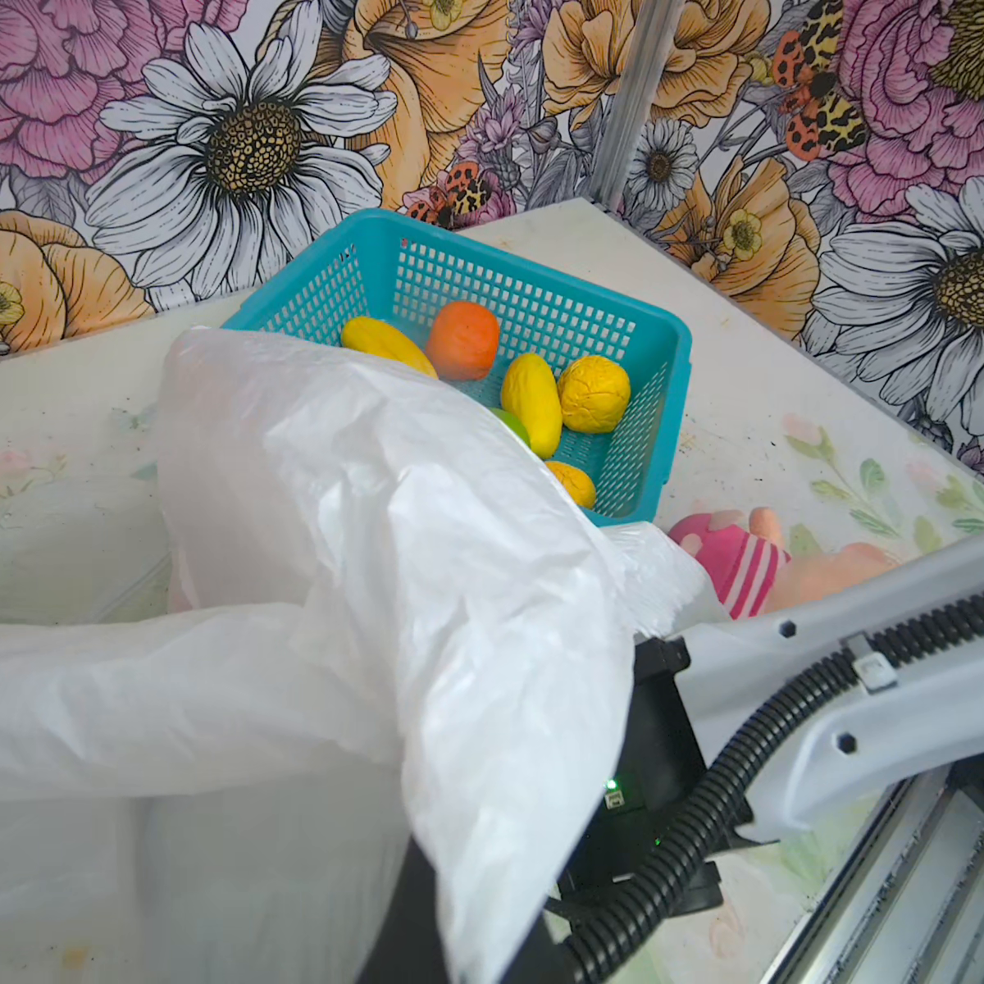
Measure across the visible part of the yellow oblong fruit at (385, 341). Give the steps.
Physical span: about 8.9 cm
Opposite edges: (343, 327), (425, 355)
Span in the image = sqrt((425 - 343)^2 + (355 - 327)^2) = 87 px
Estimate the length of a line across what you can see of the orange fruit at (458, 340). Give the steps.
Physical span: about 6.6 cm
Opposite edges: (430, 334), (496, 349)
Span in the image = sqrt((496 - 430)^2 + (349 - 334)^2) = 68 px
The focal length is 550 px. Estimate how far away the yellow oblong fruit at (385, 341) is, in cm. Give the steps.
Distance = focal length * physical span / span in the image = 550 * 8.9 / 87 = 56.3 cm
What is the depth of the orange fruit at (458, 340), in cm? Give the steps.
Distance = focal length * physical span / span in the image = 550 * 6.6 / 68 = 53.4 cm
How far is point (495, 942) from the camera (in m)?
0.060
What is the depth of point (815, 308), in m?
0.744
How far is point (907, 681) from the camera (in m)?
0.152
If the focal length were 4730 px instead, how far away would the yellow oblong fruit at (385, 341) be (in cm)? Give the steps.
Distance = focal length * physical span / span in the image = 4730 * 8.9 / 87 = 483.9 cm
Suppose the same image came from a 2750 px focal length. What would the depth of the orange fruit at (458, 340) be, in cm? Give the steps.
Distance = focal length * physical span / span in the image = 2750 * 6.6 / 68 = 266.9 cm
